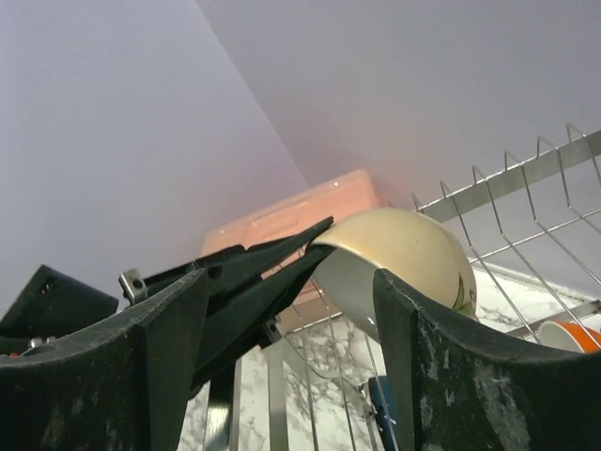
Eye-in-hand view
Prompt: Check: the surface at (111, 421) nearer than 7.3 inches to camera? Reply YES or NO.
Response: YES.

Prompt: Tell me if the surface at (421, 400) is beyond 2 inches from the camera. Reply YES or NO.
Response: YES.

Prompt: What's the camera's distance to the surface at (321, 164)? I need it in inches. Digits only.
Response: 35.5

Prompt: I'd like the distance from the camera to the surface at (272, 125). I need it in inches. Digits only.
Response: 36.3

